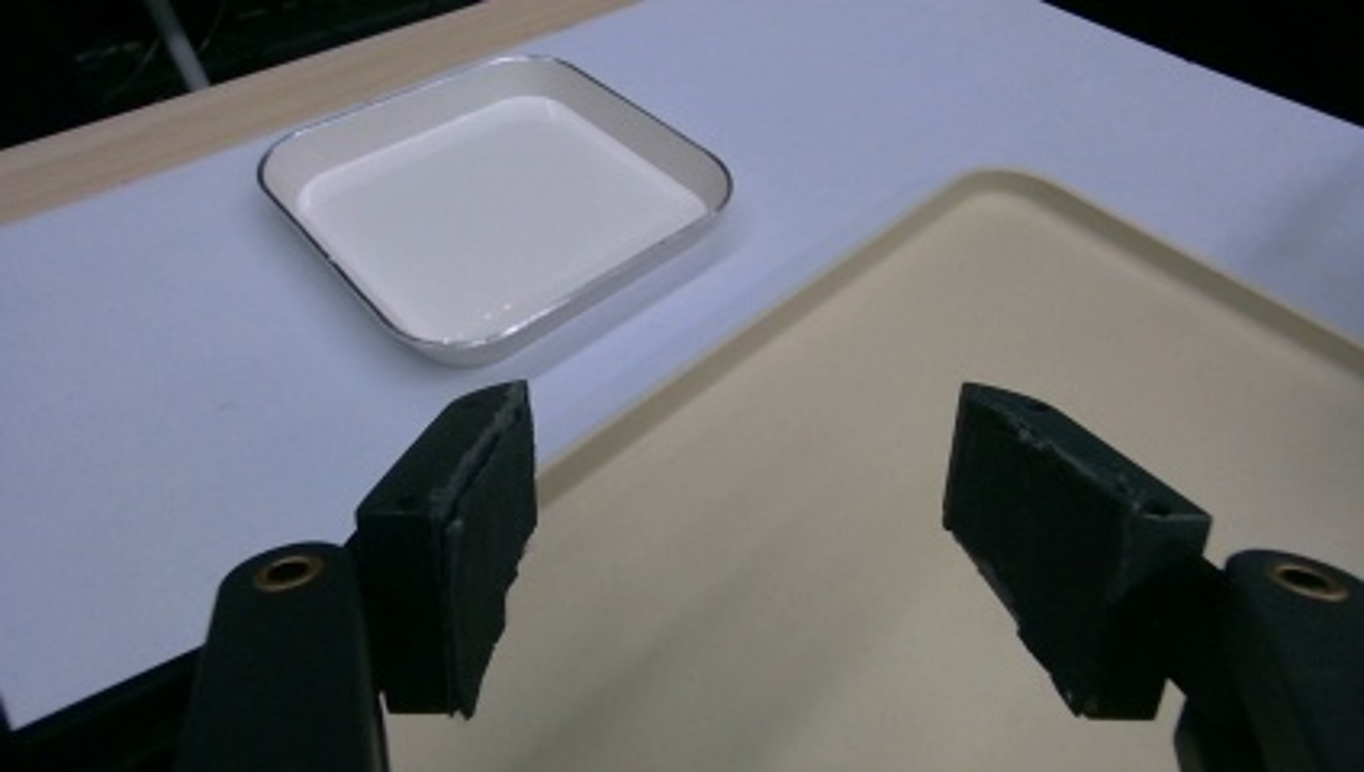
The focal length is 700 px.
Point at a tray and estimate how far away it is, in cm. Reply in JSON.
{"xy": [500, 191], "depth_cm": 31.5}
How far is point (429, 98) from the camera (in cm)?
33.2
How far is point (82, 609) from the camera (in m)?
0.20
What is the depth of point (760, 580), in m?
0.20
